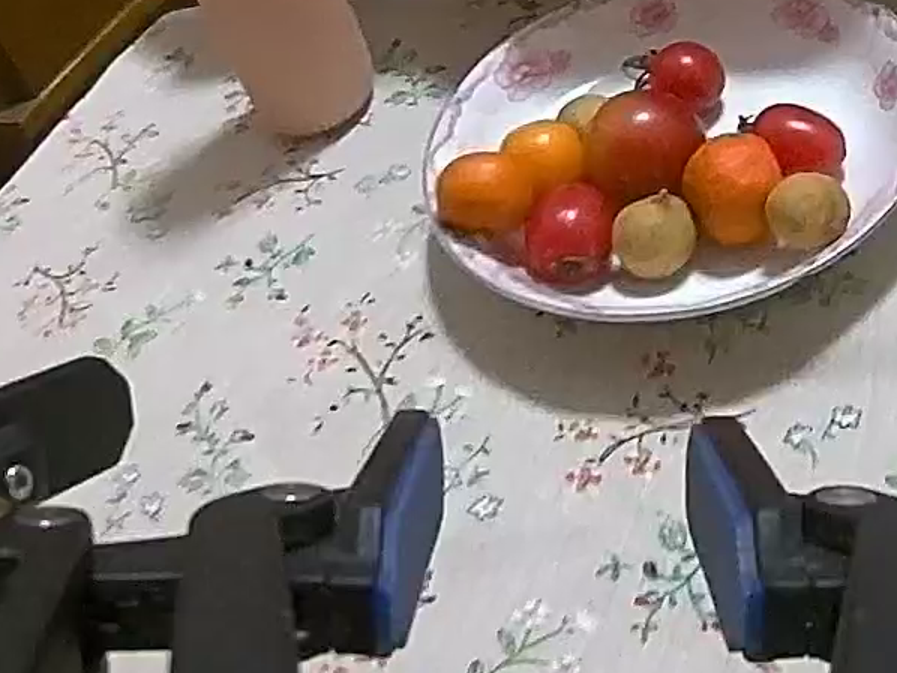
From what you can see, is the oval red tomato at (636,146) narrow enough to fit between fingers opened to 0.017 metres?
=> No
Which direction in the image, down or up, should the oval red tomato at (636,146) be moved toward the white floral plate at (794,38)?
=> up
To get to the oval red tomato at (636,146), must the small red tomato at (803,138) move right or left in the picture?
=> left
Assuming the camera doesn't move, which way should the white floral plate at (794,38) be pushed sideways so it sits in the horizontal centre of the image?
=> left
